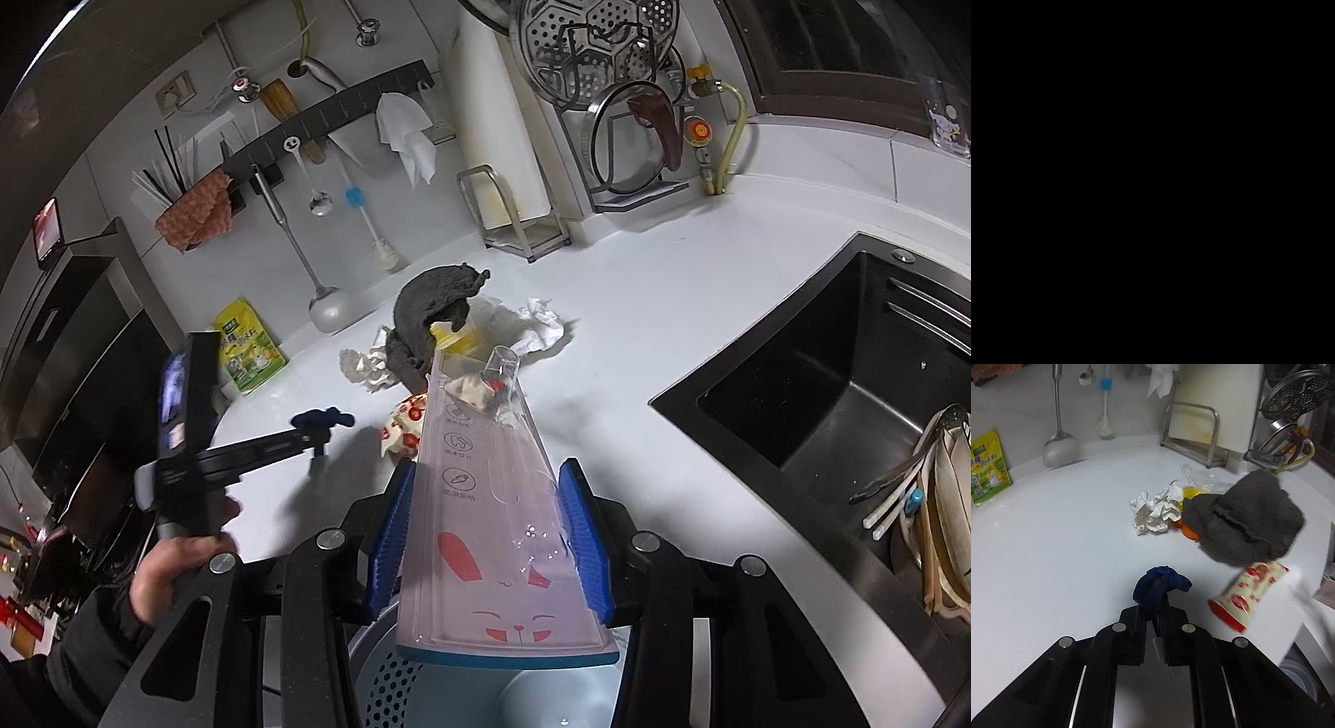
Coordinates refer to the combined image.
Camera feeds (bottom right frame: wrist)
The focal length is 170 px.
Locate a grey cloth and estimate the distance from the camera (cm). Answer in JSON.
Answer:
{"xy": [1246, 520], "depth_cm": 14.6}

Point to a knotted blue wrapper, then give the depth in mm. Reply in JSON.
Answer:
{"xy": [1159, 588], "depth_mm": 97}

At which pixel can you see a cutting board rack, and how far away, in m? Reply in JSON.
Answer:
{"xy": [1192, 439], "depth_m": 0.409}

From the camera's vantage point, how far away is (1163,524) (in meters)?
0.205

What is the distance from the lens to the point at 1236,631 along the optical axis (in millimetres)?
139

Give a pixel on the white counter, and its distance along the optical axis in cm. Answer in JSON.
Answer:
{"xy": [1041, 546], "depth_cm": 19.2}

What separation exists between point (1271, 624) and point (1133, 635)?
0.533 ft

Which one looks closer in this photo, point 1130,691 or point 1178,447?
point 1130,691

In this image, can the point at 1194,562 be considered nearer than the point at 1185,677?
No

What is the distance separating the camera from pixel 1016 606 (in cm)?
13.3

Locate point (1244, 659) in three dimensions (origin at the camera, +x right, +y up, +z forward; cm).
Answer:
(3.8, -4.6, 5.1)

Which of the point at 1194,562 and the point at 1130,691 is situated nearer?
the point at 1130,691

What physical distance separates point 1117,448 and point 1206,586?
474 millimetres

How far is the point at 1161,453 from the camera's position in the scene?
463mm

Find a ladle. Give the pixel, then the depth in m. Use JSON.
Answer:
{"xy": [1059, 445], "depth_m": 0.303}

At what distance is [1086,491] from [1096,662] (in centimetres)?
29.2

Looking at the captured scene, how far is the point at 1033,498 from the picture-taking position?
27.0 cm

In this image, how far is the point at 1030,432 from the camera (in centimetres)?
27.5

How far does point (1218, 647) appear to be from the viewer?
0.066 meters

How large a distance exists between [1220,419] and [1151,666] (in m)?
0.480

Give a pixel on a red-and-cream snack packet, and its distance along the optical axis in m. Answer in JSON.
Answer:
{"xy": [1248, 590], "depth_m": 0.133}

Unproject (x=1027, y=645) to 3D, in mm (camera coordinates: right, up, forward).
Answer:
(-120, -93, 109)

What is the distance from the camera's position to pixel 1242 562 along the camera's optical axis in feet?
0.533
